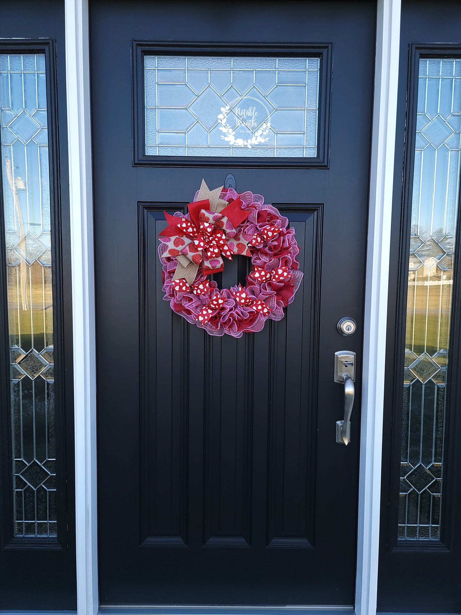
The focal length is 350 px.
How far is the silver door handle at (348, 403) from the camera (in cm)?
127.4
